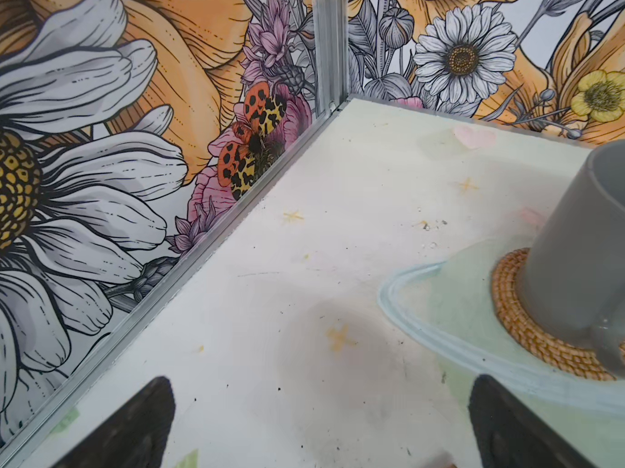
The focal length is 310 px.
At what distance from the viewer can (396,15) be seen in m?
0.412

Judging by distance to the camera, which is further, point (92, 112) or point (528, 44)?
point (528, 44)

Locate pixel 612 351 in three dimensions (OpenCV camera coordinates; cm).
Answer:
(18.2, 6.6, 18.1)

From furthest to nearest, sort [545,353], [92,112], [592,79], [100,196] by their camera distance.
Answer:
[592,79], [100,196], [92,112], [545,353]

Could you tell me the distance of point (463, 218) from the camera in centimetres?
30.8

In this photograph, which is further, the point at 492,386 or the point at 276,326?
the point at 276,326

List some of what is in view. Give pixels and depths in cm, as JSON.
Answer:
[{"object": "rattan coaster", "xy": [512, 318], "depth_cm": 23.7}]

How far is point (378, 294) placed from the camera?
0.875ft

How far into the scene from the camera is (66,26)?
21.0cm

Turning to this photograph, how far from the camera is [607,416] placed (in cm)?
19.6

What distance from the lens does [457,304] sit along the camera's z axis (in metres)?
0.253

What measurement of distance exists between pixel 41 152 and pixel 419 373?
1.015ft

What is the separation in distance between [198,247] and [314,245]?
0.162 m

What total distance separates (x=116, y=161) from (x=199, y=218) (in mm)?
118

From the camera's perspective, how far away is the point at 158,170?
0.306 m

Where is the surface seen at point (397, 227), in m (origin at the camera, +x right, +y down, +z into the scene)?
(0.087, -0.007, 0.310)

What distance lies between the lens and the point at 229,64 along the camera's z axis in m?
0.335

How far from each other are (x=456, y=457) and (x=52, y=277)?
32.2 centimetres
